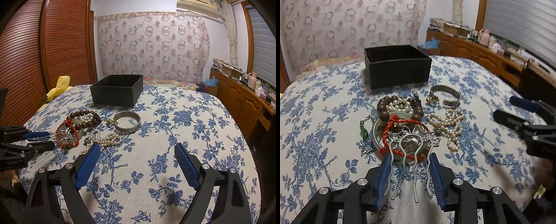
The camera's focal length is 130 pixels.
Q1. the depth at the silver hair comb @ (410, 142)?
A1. about 14.4 centimeters

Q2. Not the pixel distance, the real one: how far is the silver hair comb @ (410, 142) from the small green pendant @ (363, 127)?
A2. about 7.1 centimeters

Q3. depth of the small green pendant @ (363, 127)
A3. about 16.8 centimeters

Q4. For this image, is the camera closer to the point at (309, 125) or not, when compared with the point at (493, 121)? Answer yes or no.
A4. yes

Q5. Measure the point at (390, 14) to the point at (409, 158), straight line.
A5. about 221.3 centimeters

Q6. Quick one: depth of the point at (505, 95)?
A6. about 31.8 centimeters

